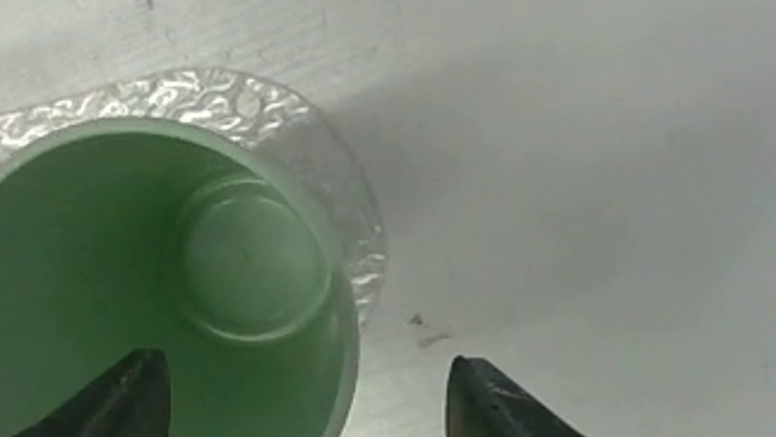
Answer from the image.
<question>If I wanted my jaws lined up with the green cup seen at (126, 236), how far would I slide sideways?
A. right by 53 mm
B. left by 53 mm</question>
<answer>B. left by 53 mm</answer>
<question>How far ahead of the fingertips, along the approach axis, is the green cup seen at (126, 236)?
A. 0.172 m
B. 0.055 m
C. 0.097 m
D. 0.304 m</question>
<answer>C. 0.097 m</answer>
